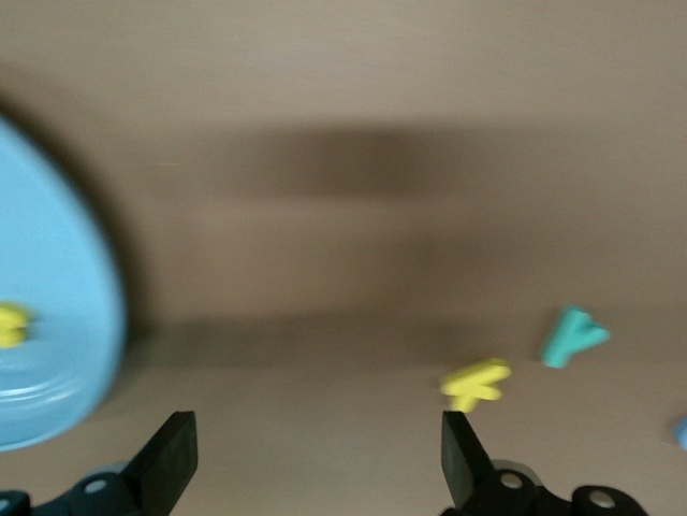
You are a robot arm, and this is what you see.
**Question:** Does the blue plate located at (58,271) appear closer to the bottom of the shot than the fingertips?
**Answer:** no

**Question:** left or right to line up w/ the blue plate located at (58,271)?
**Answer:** left

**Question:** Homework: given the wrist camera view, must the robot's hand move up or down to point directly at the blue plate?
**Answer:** up

